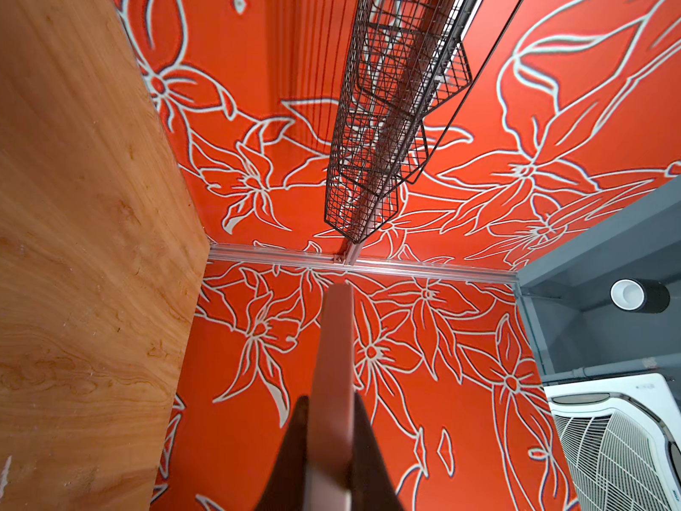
1. Can you tell how far the point at (357, 144) is from the camera? Give it in centimetres. A rough figure will do.
~50 cm
2. Can you tell how far the point at (627, 281) is from the camera? Give it in centimetres. A rough figure will do.
~163 cm
3. Can you tell how far the point at (235, 439) is from the camera? Give it in centimetres. A rough figure will do.
~64 cm
4. Can you tell how far the point at (462, 52) is from the camera? Give it in centimetres. A rough figure will do.
~34 cm
5. Can you tell how far the point at (447, 422) is from the camera? Give it in centimetres. A rough figure will do.
~74 cm
